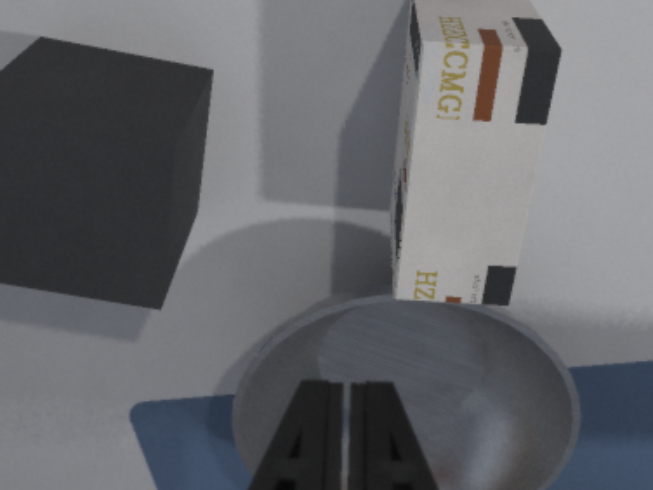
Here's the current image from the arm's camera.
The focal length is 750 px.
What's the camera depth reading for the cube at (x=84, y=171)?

21.6 cm

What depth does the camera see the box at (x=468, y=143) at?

21.0 cm

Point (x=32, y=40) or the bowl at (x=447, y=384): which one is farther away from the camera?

the bowl at (x=447, y=384)

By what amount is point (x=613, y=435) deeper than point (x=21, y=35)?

9.4 cm

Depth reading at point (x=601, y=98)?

25.8 cm

